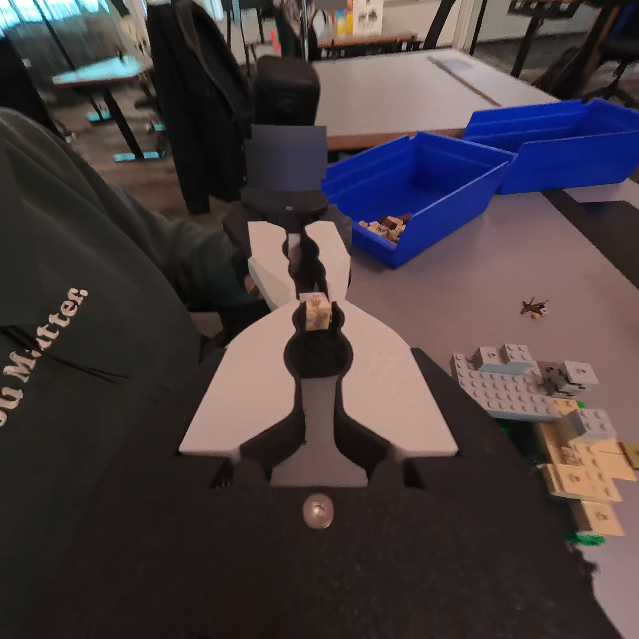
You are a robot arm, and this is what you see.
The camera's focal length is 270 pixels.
Q1. Need to know the nearer one: the tan brick located at [317, 316] or the desk located at [485, 277].
A1. the tan brick

Q2. Need to know the nearer one: point [362, 170] or point [55, 7].
A2. point [362, 170]

Q3. Need to know the nearer one: point [588, 47] or point [9, 406].
A3. point [9, 406]

Q4. Need to know the nearer one: point [198, 25] or point [430, 630].
A4. point [430, 630]

Q5. Estimate the camera's range to point [202, 601]. (in inches)
A5. 1.6in

